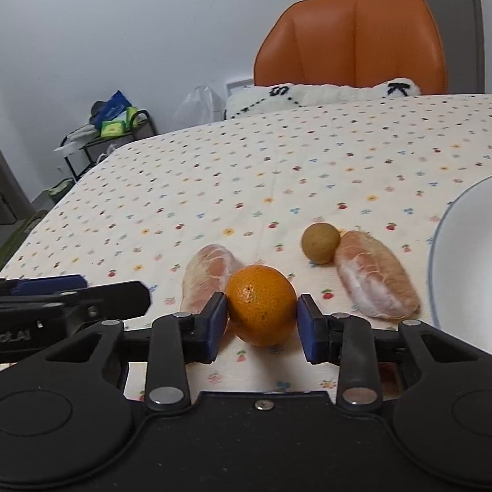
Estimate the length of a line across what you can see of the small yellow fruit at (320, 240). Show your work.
Real span ~ 2.6 cm
Edges: (311, 260), (328, 223)
Apparent span = sqrt((328 - 311)**2 + (260 - 223)**2) = 41 px
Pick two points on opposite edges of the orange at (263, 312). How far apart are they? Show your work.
Real span ~ 3.5 cm
Edges: (255, 264), (269, 345)
Apparent span = sqrt((269 - 255)**2 + (345 - 264)**2) = 82 px
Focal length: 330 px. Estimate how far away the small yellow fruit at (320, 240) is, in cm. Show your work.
Depth = focal length * real span / apparent span = 330 * 2.6 / 41 = 20.9 cm
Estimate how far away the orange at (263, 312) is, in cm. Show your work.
Depth = focal length * real span / apparent span = 330 * 3.5 / 82 = 14.1 cm
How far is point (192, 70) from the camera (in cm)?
161.6
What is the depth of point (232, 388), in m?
0.157
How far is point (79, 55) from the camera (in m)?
1.603
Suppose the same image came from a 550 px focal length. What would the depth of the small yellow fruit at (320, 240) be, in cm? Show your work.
Depth = focal length * real span / apparent span = 550 * 2.6 / 41 = 34.9 cm
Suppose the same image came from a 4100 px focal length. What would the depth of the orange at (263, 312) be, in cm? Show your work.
Depth = focal length * real span / apparent span = 4100 * 3.5 / 82 = 175.0 cm
